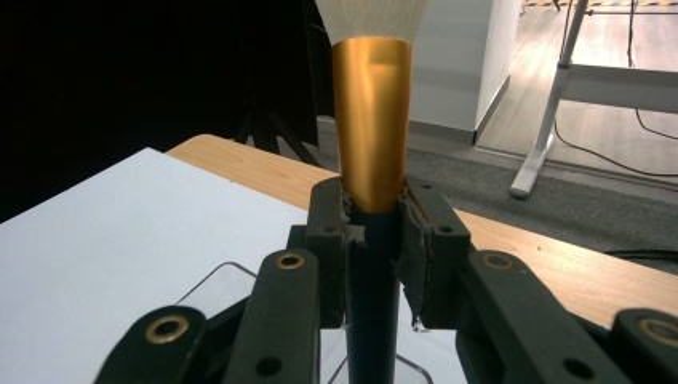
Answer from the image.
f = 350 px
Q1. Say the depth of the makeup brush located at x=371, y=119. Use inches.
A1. 3.2 in

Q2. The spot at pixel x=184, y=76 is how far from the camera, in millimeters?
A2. 1158 mm

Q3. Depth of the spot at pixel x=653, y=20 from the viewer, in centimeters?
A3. 271.9 cm

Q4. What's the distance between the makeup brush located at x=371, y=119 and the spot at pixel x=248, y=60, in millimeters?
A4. 1422 mm

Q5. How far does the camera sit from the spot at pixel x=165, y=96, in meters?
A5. 1.115 m

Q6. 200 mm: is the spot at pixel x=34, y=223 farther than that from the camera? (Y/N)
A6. Y

